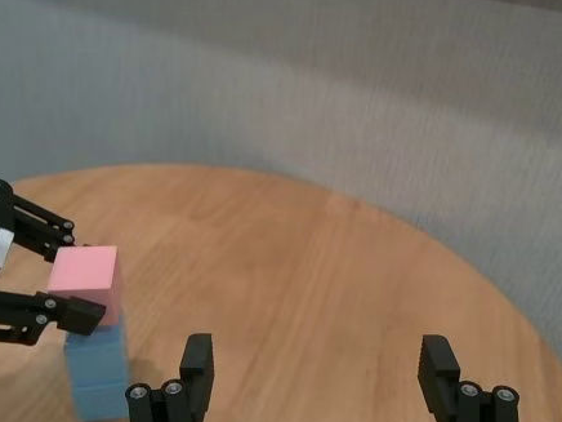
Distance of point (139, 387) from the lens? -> 137 mm
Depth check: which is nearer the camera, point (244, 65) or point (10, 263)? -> point (10, 263)
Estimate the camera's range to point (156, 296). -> 383 mm
